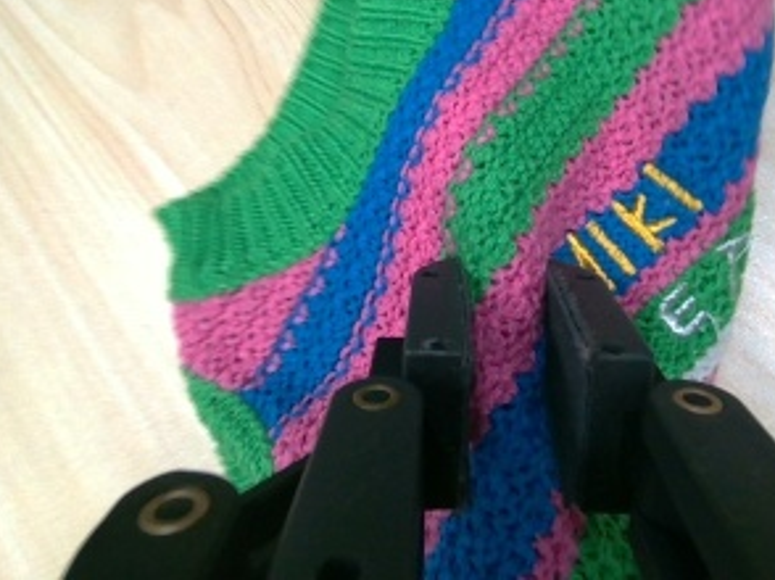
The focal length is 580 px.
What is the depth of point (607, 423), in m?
0.070
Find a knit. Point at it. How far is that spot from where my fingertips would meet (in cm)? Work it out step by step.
Where the fingertips would meet: at (490, 296), depth ≈ 11.2 cm
Knit: at (512, 127), depth ≈ 9.9 cm
Ahead = object depth - fingertip depth = 9.9 - 11.2 = -1.3 cm
Right of the fingertips ≈ 0.3 cm
Down from the fingertips ≈ -3.0 cm
Total distance = √(ahead² + right² + down²) = √((-1.3)² + 0.3² + (-3.0)²) = 3.3 cm
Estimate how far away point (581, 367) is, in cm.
7.1
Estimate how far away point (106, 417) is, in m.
0.143
